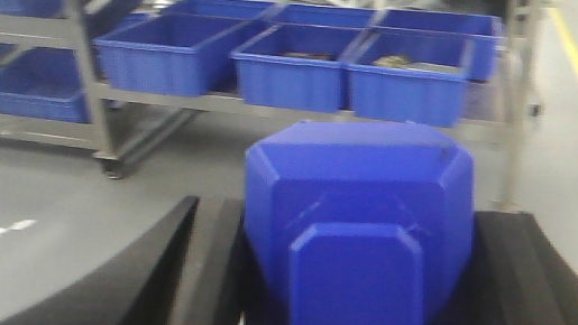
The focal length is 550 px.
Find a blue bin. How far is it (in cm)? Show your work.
Location: (357, 215)
Endpoints: (249, 237), (471, 240)
Span in the image = sqrt((471 - 249)^2 + (240 - 237)^2) = 222 px
Real span: about 4.1 cm
Distance from the camera = focal length * real span / span in the image = 550 * 4.1 / 222 = 10.2 cm
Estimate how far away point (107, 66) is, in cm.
176.9
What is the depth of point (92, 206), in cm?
187.9
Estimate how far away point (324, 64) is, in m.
1.591
